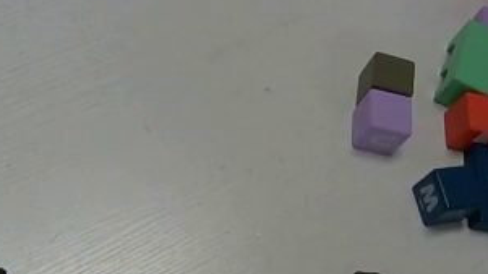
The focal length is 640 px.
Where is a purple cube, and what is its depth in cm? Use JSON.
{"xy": [381, 119], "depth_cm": 41.4}
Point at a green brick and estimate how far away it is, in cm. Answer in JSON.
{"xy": [475, 52], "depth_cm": 45.1}
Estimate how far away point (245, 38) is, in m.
0.454
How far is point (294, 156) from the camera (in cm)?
42.6
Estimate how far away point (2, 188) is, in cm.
38.0
